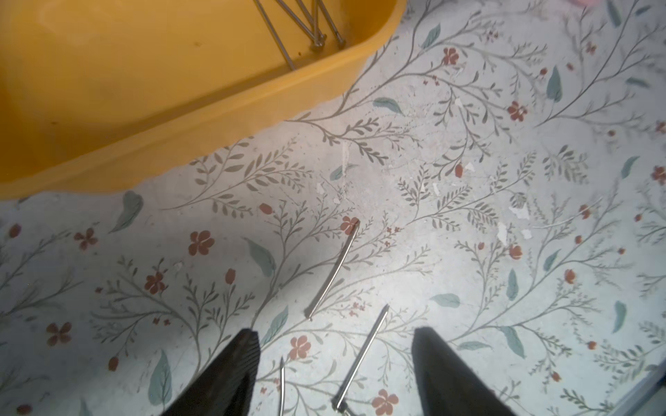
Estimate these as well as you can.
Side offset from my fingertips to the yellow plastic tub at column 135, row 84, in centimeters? 13 centimeters to the left
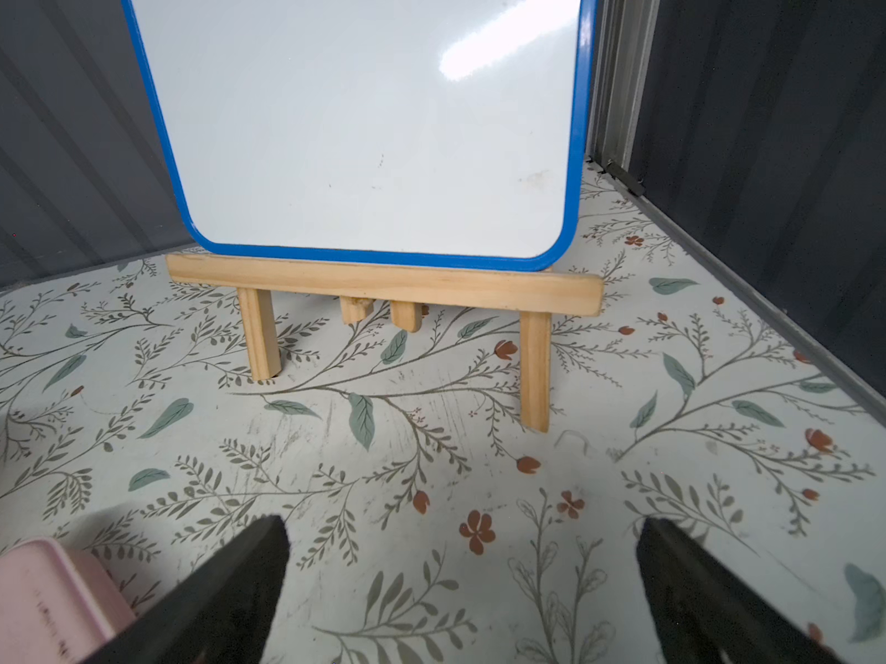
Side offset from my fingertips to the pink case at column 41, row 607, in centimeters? 20 centimeters to the left
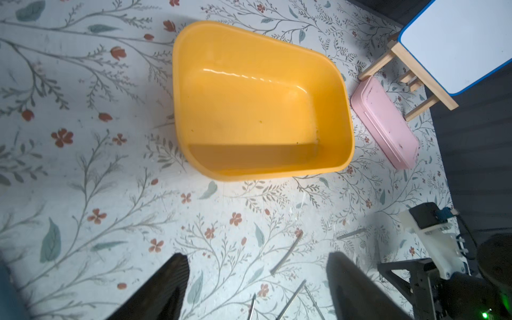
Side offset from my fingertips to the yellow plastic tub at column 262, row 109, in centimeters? 1 centimeter to the right
